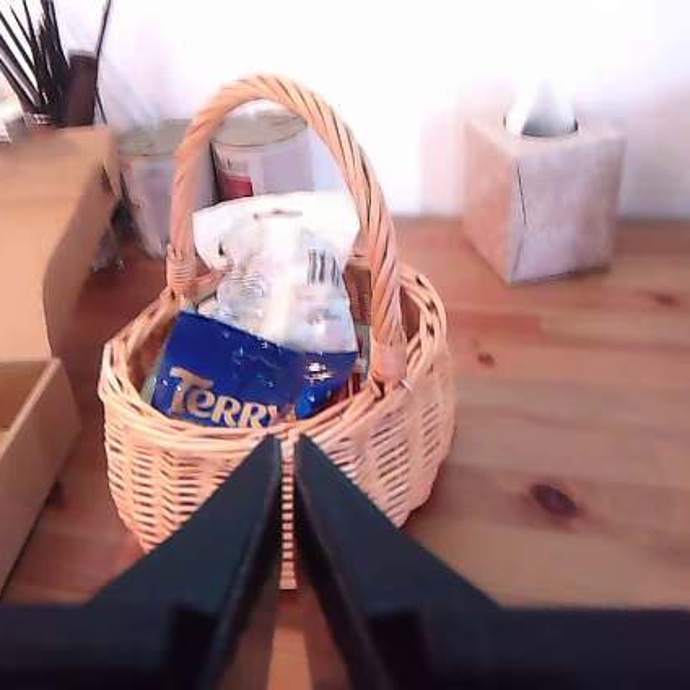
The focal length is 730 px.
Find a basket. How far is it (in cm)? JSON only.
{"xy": [388, 433], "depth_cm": 36.7}
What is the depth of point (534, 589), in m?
0.393
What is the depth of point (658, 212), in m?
0.716
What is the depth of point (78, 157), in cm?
65.4
